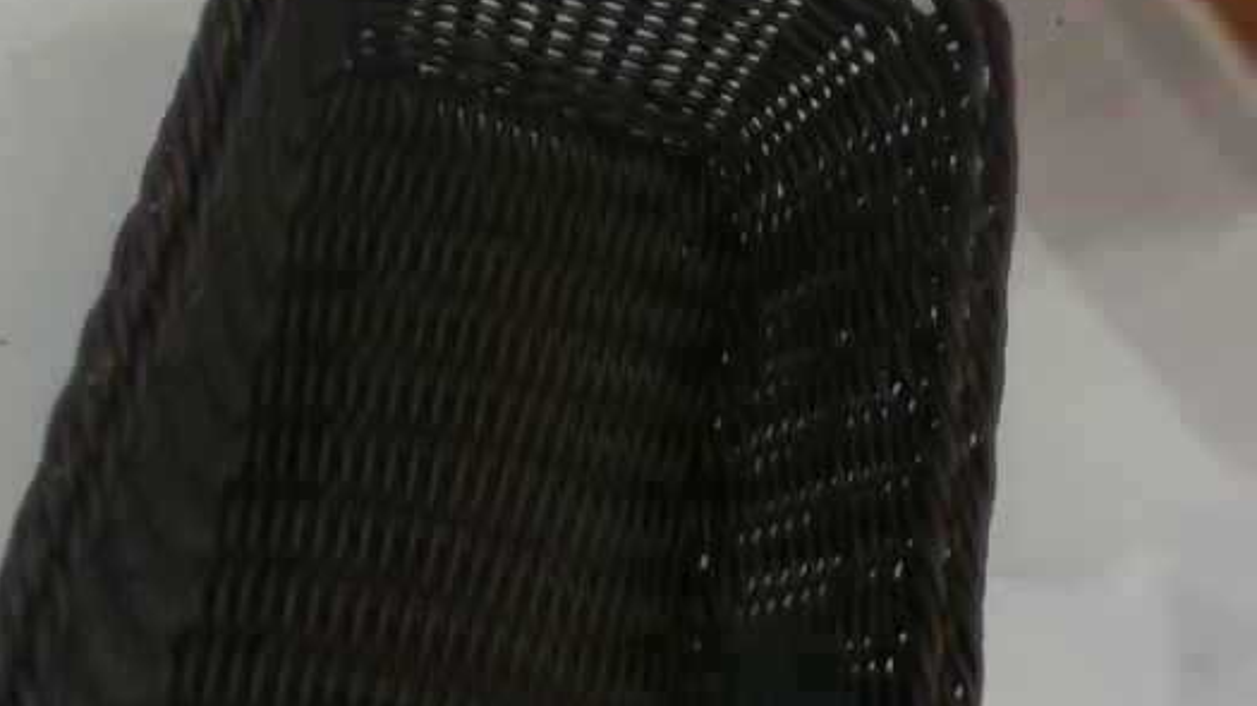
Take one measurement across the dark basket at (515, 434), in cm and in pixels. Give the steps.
Real size ~ 21.0 cm
Edge pixels: (73, 368), (998, 430)
Size in the image = sqrt((998 - 73)**2 + (430 - 368)**2) = 927 px
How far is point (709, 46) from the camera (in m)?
0.44
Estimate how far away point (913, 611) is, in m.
0.33
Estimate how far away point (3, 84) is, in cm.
43.3
